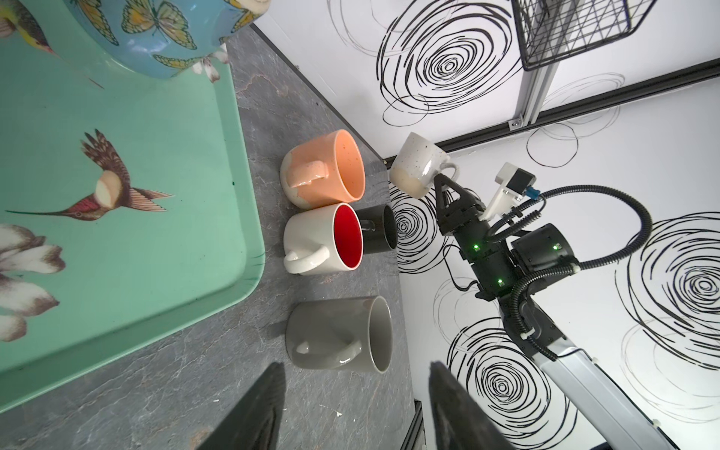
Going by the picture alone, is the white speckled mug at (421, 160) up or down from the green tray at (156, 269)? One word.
up
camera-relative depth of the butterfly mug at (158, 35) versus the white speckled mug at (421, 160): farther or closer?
closer
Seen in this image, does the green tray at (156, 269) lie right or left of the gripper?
left
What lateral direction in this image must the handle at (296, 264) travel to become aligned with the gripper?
right
